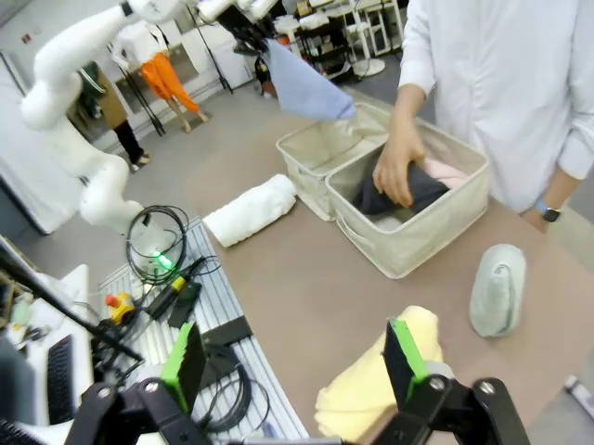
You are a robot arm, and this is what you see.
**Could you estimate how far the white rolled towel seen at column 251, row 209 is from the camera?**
80.2 cm.

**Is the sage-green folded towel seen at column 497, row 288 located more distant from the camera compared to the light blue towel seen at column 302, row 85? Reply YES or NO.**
NO.

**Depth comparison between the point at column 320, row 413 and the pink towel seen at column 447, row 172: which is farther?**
The pink towel seen at column 447, row 172.

